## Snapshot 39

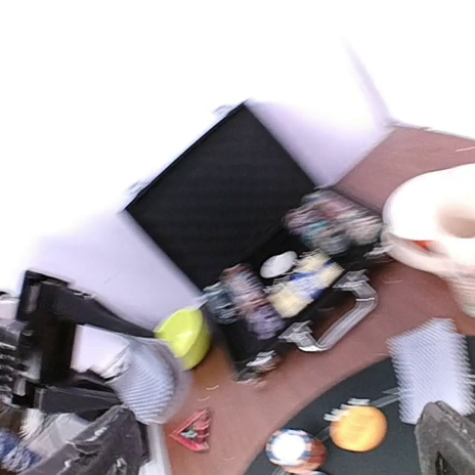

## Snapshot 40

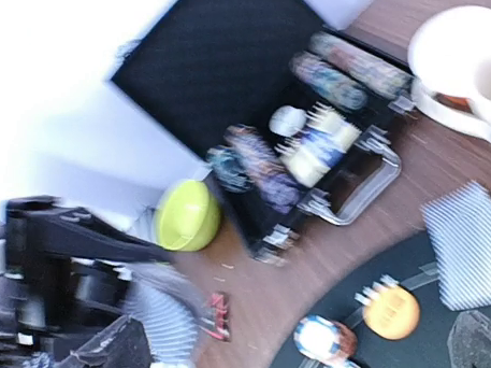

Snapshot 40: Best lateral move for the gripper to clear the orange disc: left.
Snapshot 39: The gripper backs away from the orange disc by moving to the left.
